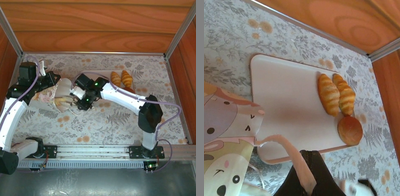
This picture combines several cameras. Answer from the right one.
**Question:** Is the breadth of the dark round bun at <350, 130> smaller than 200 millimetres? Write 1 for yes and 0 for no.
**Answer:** 1

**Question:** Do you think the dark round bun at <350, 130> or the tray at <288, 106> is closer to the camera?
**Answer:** It's the tray.

